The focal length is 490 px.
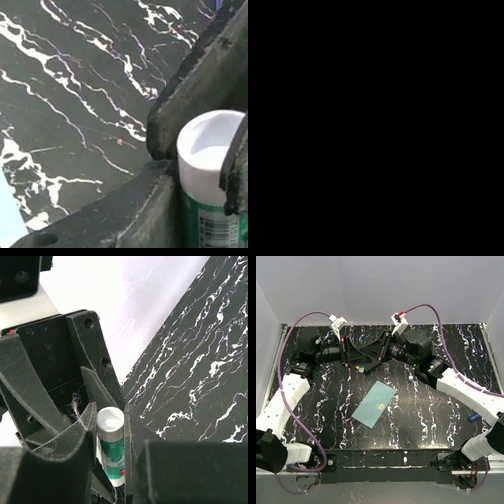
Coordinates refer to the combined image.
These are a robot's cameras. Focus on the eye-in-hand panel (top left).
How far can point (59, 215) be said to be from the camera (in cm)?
45.6

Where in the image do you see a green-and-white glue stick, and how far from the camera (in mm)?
(218, 241), 117 mm

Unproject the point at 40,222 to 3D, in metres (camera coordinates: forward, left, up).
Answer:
(0.446, 0.066, -0.083)

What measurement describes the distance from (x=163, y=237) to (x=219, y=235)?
17mm

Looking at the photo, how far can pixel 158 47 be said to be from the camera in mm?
584

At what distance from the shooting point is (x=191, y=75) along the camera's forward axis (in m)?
0.109

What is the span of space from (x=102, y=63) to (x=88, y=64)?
0.057 feet

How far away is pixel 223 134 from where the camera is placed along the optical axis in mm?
110

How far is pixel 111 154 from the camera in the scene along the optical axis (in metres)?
0.503

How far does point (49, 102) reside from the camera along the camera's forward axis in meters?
0.488

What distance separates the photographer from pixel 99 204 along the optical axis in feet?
0.325

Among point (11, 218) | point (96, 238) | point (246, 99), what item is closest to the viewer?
point (96, 238)

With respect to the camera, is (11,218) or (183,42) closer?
(11,218)

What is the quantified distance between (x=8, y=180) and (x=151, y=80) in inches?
7.76

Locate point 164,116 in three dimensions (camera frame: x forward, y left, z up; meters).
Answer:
(0.111, -0.009, 0.002)

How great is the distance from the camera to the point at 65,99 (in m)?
0.498

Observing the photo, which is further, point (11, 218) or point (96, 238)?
point (11, 218)

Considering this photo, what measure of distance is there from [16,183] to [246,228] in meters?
0.351
